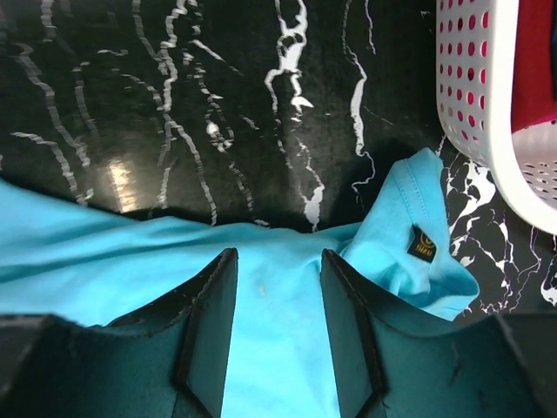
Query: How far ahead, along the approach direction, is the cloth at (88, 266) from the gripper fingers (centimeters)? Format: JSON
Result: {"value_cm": 3.0}
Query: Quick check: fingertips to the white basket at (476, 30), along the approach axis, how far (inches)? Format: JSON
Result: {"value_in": 3.1}
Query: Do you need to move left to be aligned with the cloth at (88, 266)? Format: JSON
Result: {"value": true}
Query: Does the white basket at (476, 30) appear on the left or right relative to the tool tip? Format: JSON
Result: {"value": "right"}
